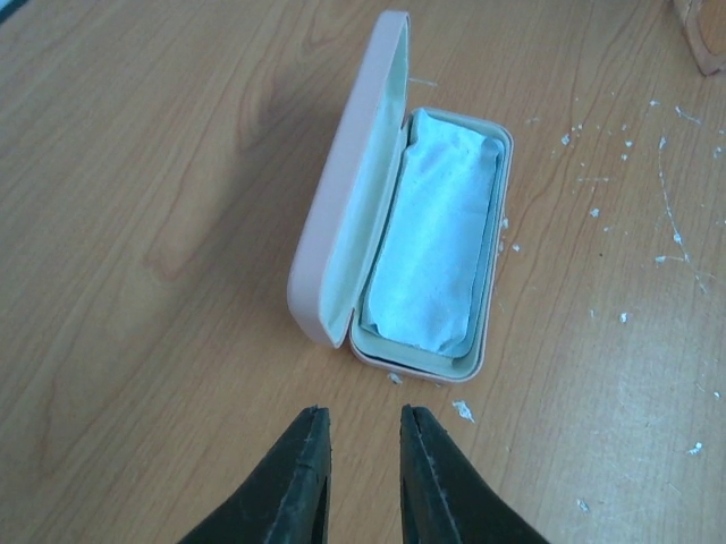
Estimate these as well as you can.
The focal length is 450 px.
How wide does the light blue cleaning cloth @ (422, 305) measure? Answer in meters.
I'd estimate 0.056 meters.
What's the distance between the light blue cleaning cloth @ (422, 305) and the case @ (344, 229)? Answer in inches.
Around 3.3 inches, point to point.
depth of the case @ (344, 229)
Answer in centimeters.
The camera is 17.3 centimeters from the case @ (344, 229).
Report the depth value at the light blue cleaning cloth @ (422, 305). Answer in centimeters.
24.0 centimeters.
